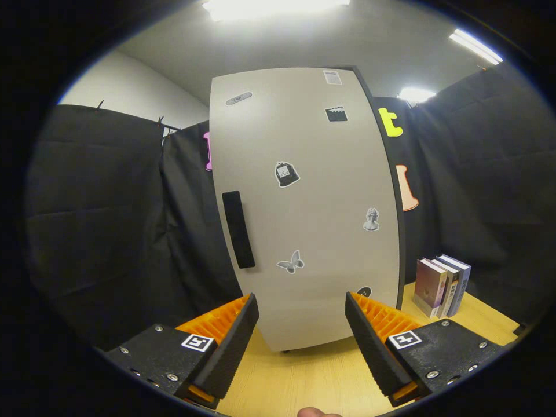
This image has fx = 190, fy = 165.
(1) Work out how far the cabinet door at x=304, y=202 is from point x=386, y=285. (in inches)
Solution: About 9.5 inches, straight-line.
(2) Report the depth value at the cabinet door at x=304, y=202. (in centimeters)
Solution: Approximately 28.3 centimeters.
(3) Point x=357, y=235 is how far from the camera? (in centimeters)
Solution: The depth is 28.5 centimeters.
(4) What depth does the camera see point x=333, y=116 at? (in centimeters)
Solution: It's about 27.8 centimeters away.
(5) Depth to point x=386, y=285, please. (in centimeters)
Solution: Somewhere near 28.9 centimeters.
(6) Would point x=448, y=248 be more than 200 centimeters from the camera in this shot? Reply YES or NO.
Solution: NO
